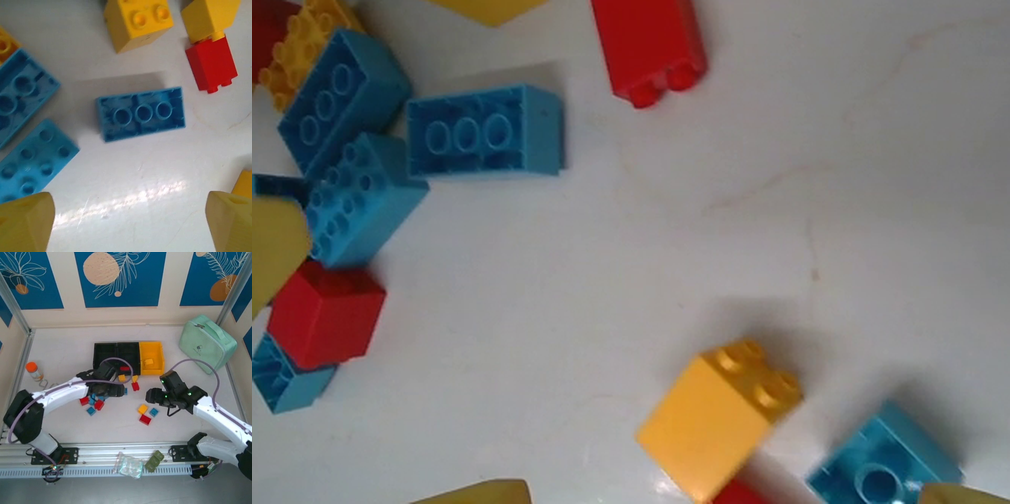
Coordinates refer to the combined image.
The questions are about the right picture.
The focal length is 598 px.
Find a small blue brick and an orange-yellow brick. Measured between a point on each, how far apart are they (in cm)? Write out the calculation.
Small blue brick: at (885, 477), depth ≈ 17.3 cm
Orange-yellow brick: at (716, 419), depth ≈ 18.0 cm
Difference in the image plane ≈ 5.1 cm
Depth difference = 18.0 - 17.3 = 0.7 cm
Straight-line distance = √(difference in the image plane² + depth difference²) = √(5.1² + 0.7²) = 5.1 cm
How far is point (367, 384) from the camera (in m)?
0.30
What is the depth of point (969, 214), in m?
0.17
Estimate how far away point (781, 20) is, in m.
0.19
